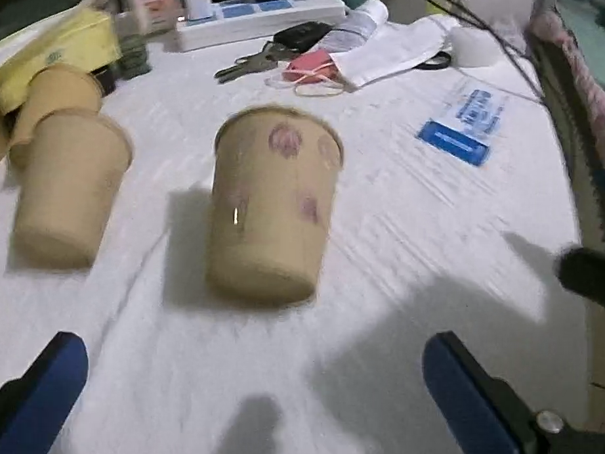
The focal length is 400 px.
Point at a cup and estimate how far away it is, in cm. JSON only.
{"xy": [277, 166], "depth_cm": 18.9}
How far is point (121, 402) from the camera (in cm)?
18.2
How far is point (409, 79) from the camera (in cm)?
33.7
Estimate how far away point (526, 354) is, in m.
0.170
